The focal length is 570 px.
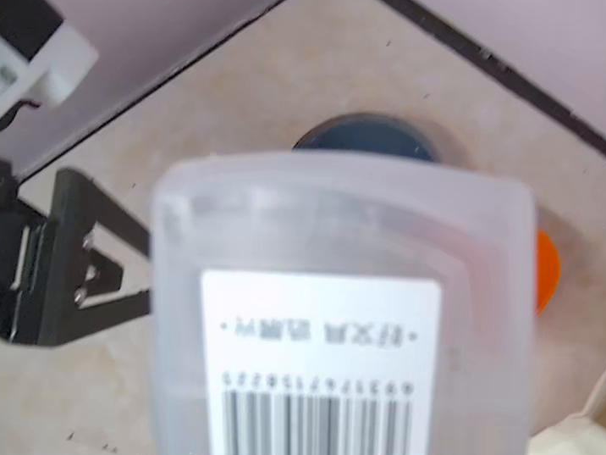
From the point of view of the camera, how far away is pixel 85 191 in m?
0.243

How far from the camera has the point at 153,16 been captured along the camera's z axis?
704 millimetres

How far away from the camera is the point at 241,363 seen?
2.36 inches

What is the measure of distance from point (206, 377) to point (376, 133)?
487mm

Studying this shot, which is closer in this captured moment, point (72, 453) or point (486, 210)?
point (486, 210)

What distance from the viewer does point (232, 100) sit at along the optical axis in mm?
665

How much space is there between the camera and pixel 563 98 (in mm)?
616

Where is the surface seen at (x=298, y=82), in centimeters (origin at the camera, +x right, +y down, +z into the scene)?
(-0.2, -14.6, 66.8)

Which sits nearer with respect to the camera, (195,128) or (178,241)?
(178,241)

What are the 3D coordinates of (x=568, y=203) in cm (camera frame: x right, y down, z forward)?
(25.5, -2.0, 53.7)

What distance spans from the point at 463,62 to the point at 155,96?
346mm

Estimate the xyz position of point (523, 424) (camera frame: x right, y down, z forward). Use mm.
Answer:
(24, 20, 59)

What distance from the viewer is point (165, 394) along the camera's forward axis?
0.211 ft

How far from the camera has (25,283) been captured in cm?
23.5

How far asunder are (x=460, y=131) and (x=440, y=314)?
1.884ft

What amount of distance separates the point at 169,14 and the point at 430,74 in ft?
1.012

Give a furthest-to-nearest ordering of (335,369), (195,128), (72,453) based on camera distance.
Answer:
(195,128), (72,453), (335,369)

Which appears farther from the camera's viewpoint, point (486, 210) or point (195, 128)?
point (195, 128)

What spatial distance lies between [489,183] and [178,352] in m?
0.038

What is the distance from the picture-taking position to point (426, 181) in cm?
6.1

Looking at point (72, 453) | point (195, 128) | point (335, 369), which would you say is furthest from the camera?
point (195, 128)

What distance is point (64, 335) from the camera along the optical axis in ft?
0.781
